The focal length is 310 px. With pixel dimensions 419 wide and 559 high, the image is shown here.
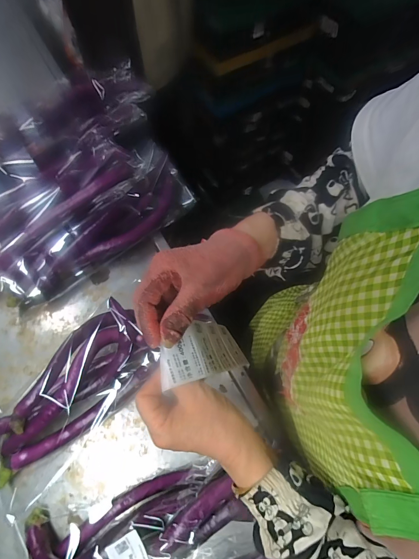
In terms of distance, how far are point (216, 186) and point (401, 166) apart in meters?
1.22

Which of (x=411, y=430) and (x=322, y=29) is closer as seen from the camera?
(x=411, y=430)

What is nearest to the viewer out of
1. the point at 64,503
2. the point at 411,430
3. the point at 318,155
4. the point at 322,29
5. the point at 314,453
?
the point at 411,430

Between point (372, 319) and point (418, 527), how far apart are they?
12.0cm

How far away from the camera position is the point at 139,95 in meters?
0.64

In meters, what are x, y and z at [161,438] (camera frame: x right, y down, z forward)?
(-0.044, 0.141, 0.255)

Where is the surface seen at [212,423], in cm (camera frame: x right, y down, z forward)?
(0.1, 12.8, 26.3)

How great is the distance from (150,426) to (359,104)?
1.42 metres

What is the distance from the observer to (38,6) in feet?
3.37

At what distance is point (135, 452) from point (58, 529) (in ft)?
0.44

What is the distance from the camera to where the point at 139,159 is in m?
0.60

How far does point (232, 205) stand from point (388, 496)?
1413mm

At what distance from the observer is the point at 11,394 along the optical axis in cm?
43.5

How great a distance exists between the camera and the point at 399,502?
0.17 metres

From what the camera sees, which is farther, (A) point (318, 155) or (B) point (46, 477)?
(A) point (318, 155)

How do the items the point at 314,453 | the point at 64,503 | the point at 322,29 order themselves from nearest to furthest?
the point at 314,453 → the point at 64,503 → the point at 322,29

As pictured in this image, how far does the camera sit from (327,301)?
0.27m

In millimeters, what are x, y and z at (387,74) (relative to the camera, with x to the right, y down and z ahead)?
(581, -671, 1168)

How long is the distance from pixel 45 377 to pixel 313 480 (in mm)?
341

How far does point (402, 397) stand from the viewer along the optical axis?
0.635 feet

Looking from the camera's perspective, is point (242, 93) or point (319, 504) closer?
point (319, 504)

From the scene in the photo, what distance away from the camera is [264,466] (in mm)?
252

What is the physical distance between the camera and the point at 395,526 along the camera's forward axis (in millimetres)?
174
